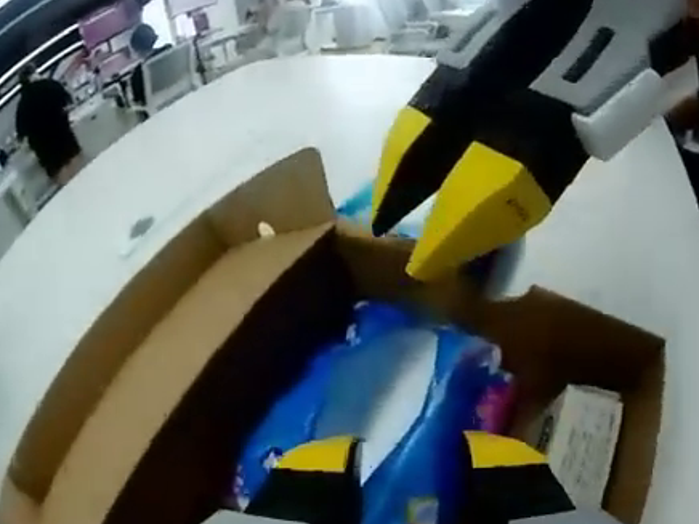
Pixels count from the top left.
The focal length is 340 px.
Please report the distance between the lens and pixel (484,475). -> 72 mm.
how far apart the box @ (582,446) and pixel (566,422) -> 12 mm.
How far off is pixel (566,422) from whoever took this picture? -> 95 mm.
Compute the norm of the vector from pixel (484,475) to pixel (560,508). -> 25 mm.
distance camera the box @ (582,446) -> 86 mm.
